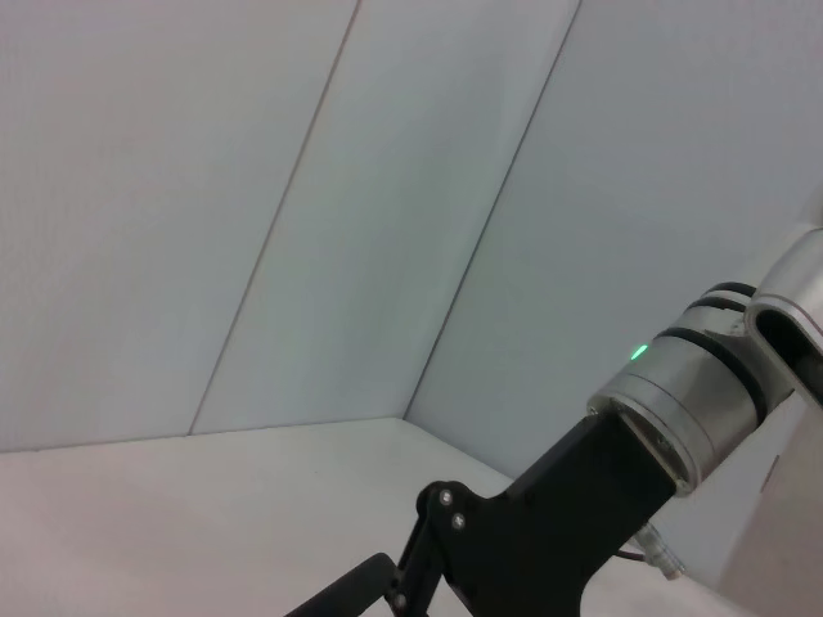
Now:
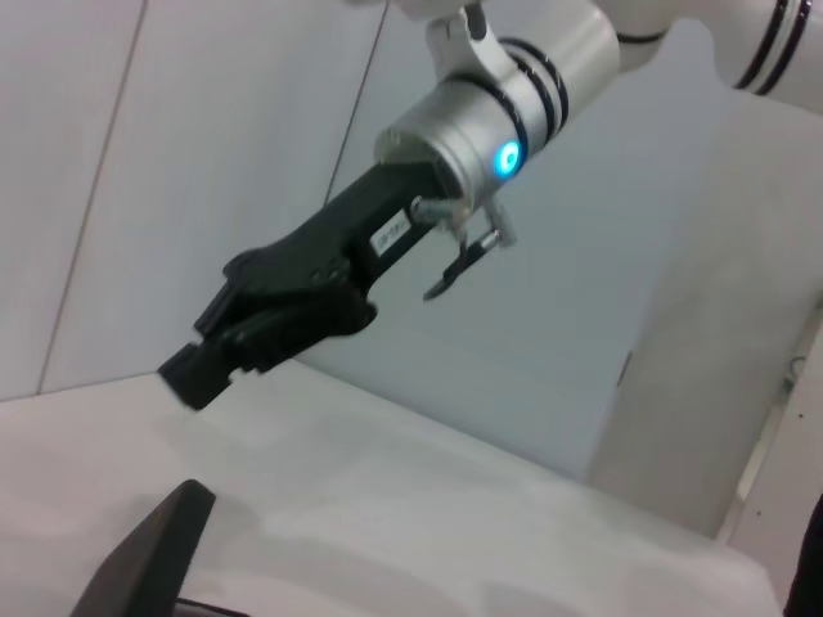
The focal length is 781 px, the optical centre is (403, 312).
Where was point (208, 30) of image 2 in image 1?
[379, 107]
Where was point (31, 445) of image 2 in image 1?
[183, 481]
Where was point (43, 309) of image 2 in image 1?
[206, 354]
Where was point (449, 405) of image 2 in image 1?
hidden
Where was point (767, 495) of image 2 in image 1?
out of view
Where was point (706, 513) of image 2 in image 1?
out of view
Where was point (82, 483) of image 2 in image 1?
[228, 524]
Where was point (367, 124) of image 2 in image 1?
[512, 202]
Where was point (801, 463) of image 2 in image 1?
out of view
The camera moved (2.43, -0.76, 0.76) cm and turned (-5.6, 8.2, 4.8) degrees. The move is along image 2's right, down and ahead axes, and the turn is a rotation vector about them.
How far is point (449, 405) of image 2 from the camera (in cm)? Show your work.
In image 1: hidden, so can't triangulate
Depth ≈ 92.2 cm
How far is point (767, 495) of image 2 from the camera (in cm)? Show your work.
In image 1: out of view, so can't triangulate
Depth ≈ 182.3 cm
